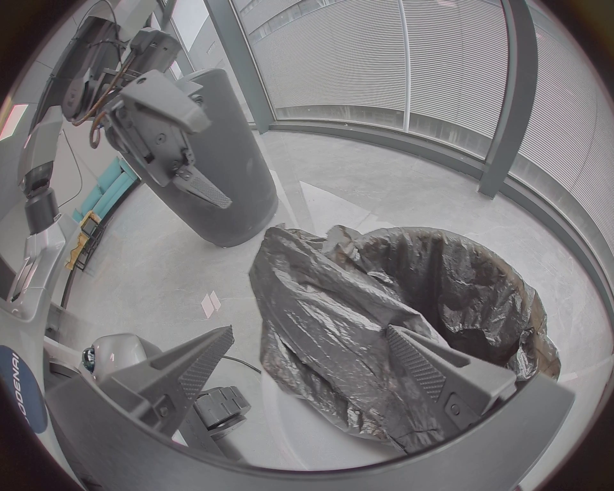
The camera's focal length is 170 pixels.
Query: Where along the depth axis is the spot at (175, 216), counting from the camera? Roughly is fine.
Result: about 769 mm
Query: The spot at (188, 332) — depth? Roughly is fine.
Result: about 386 mm
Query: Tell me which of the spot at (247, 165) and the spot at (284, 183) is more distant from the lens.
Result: the spot at (284, 183)
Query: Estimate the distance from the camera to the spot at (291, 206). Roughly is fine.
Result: about 565 mm
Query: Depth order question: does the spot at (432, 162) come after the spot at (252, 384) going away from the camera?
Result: yes
